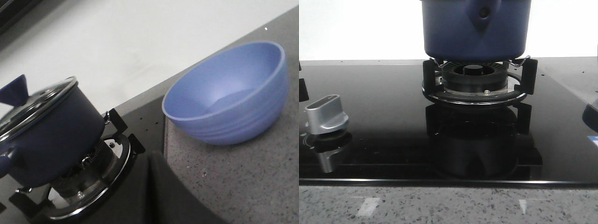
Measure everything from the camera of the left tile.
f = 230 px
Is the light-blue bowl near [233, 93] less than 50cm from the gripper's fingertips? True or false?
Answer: True
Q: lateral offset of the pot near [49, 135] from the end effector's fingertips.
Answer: Left 12.8cm
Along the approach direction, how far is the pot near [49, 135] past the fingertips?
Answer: 16.4cm
